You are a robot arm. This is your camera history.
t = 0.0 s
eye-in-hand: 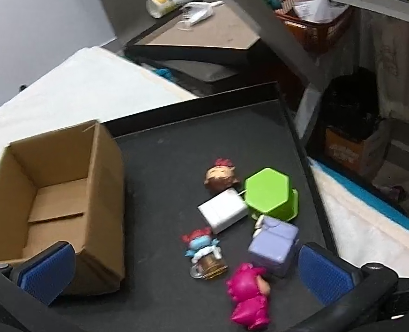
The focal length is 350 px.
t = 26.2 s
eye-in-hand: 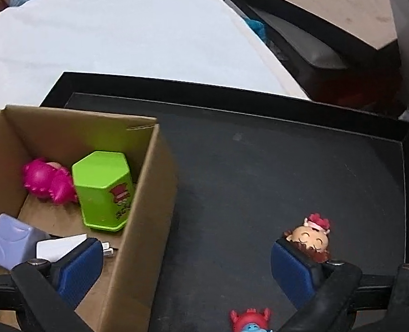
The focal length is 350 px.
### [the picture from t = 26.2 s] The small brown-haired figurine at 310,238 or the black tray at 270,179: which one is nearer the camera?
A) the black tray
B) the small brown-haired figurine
B) the small brown-haired figurine

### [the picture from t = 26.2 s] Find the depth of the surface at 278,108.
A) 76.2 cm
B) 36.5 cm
B) 36.5 cm

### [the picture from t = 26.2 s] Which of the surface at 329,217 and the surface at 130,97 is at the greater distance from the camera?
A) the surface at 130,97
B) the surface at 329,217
A) the surface at 130,97

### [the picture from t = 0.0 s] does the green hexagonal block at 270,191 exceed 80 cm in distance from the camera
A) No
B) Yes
A) No

